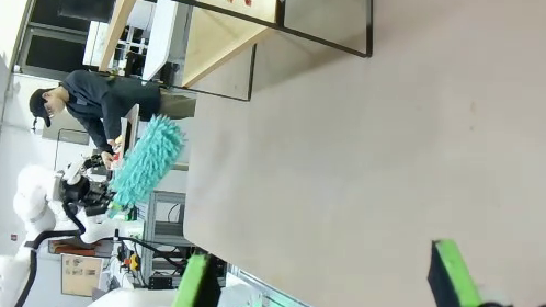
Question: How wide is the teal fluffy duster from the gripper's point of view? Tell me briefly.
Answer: To grasp the teal fluffy duster, the gripper must open about 10.0 cm.

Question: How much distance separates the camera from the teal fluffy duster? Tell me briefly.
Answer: Seen from the camera, the teal fluffy duster lies at a depth of 90.1 cm.

